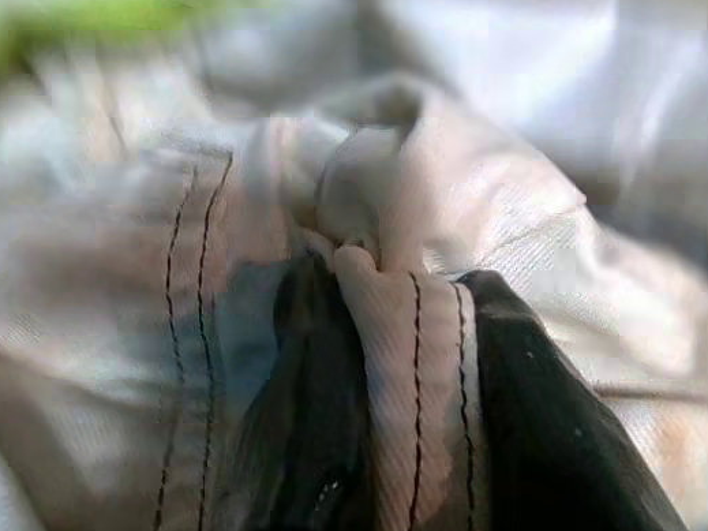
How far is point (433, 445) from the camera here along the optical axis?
62 mm

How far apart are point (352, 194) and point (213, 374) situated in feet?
0.132

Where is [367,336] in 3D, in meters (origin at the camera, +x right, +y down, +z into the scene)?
(0.002, 0.009, 0.067)

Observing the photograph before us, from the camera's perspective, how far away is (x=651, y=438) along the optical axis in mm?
86

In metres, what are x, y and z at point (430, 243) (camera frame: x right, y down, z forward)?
(0.013, -0.004, 0.093)

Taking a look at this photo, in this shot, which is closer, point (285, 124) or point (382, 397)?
point (382, 397)

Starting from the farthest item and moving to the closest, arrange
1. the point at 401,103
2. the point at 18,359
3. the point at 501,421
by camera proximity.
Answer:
the point at 401,103
the point at 18,359
the point at 501,421

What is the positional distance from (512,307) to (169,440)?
0.055 m

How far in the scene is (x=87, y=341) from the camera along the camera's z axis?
91 millimetres

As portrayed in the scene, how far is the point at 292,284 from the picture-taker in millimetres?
81

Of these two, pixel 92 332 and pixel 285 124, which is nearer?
pixel 92 332

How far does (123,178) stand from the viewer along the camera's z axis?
11.4 cm

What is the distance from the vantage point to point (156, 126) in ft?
0.422

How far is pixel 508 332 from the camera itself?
69mm

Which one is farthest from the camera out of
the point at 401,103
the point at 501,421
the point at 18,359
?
the point at 401,103

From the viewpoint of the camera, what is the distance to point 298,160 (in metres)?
0.116

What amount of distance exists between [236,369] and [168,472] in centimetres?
1.8

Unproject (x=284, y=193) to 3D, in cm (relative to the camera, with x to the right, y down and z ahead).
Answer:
(-1.4, -1.4, 10.9)

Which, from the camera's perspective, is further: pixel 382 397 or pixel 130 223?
pixel 130 223

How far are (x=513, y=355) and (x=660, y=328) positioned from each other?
58mm

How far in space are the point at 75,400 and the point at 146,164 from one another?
0.174 ft

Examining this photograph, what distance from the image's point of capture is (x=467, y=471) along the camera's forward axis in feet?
0.203
